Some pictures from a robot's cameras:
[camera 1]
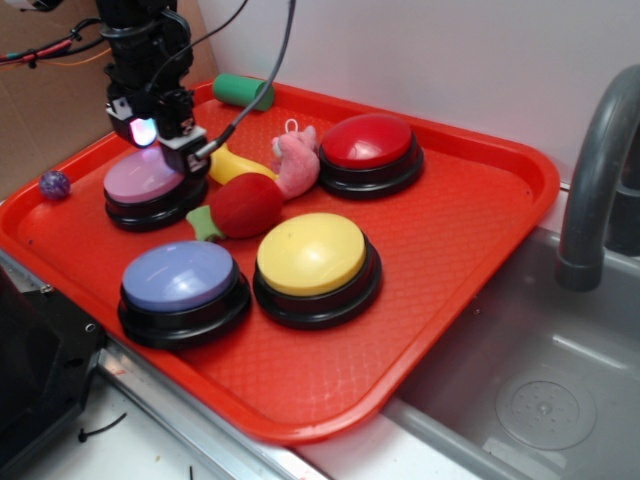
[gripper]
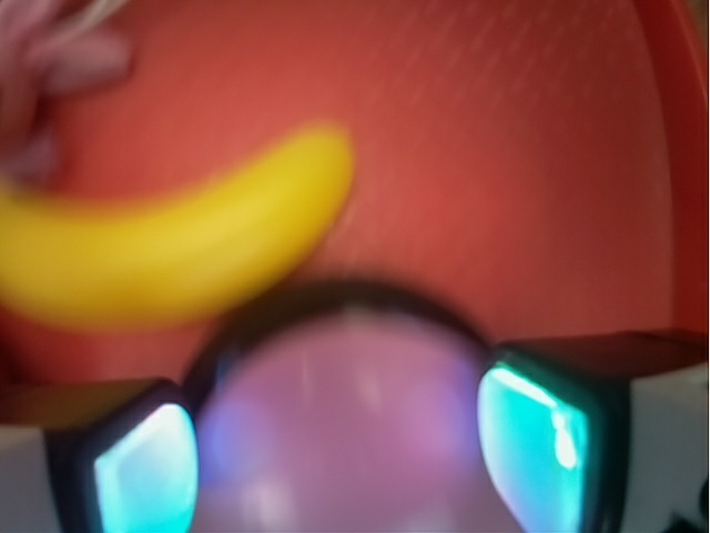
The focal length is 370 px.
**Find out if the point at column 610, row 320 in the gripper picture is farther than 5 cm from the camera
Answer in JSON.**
{"answer": true}

